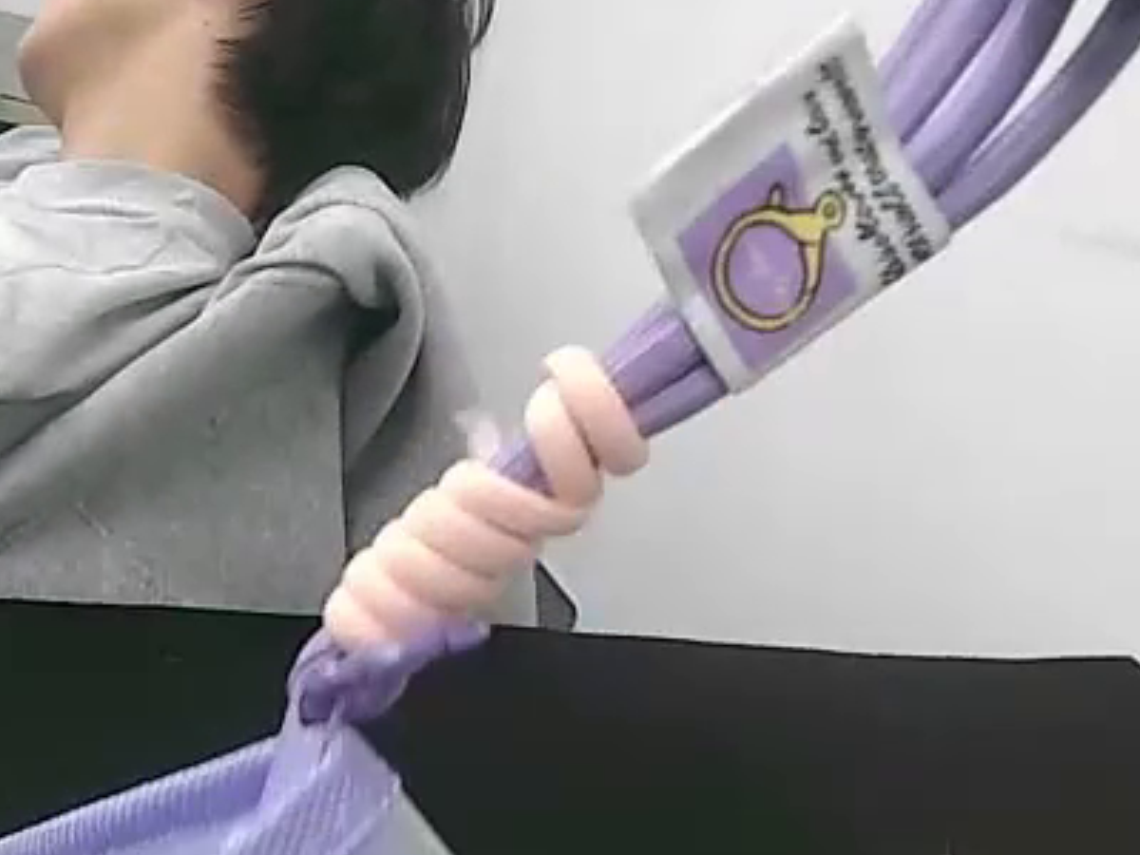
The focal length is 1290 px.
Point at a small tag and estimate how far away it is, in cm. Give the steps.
Pixel: (788, 212)
Endpoints: (670, 293), (894, 136)
Size in pixels = sqrt((894 - 670)^2 + (293 - 136)^2) = 274 px
Physical size ≈ 3.6 cm
Distance from the camera = focal length * physical size / size in pixels = 1290 * 3.6 / 274 = 16.9 cm
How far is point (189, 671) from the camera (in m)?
0.521
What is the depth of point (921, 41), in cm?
16.3
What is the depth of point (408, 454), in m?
0.715
